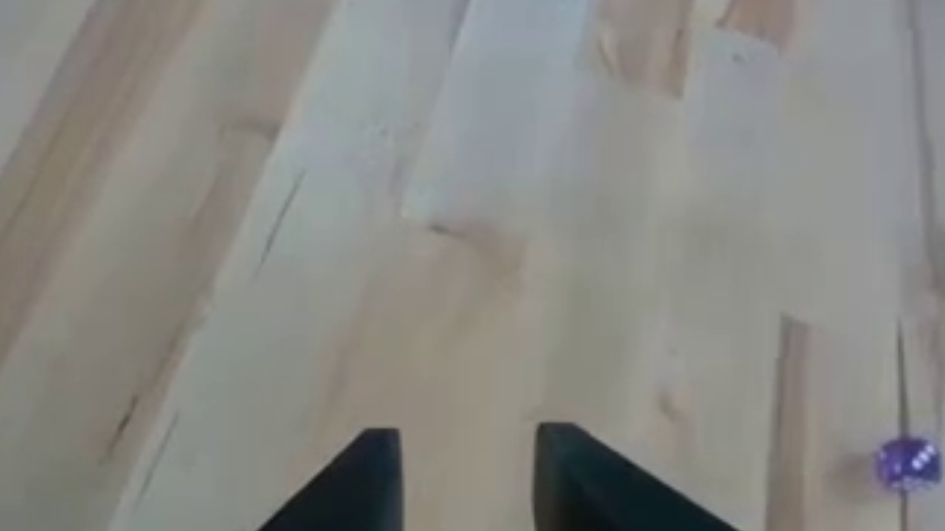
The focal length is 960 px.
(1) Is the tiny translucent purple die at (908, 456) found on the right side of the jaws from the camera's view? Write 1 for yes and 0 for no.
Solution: 1
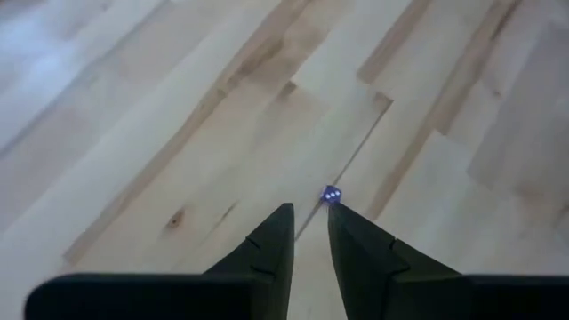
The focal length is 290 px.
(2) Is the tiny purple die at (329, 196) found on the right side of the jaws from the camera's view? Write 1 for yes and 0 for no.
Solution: 1
